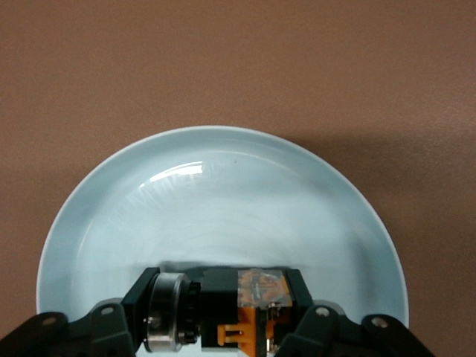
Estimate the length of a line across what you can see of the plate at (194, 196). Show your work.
True span: about 16.2 cm
Opposite edges: (54, 222), (384, 227)
Apparent span = sqrt((384 - 54)^2 + (227 - 222)^2) = 330 px
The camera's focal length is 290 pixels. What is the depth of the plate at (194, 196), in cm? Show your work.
Distance from the camera = focal length * true span / apparent span = 290 * 16.2 / 330 = 14.2 cm
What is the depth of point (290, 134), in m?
0.152
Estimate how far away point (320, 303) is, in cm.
12.9
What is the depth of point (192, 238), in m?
0.155
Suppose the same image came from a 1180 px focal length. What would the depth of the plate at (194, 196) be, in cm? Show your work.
Distance from the camera = focal length * true span / apparent span = 1180 * 16.2 / 330 = 57.9 cm
